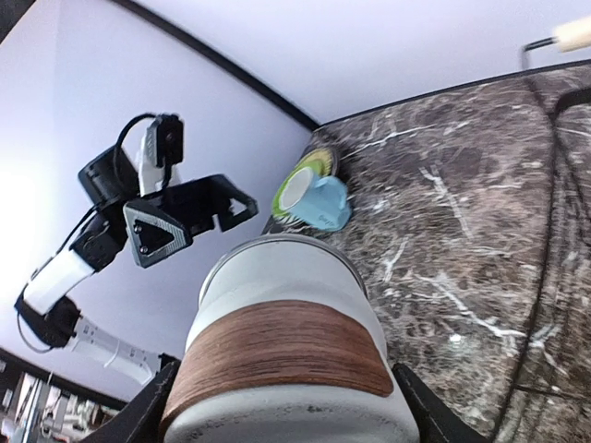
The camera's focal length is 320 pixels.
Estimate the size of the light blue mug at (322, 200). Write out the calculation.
Real span ~ 12.4 cm
Edges: (287, 183), (350, 214)
Span in pixels = sqrt((350 - 287)**2 + (214 - 183)**2) = 70 px
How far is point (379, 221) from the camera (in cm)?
49.3
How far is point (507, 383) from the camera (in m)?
0.221
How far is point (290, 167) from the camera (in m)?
0.931
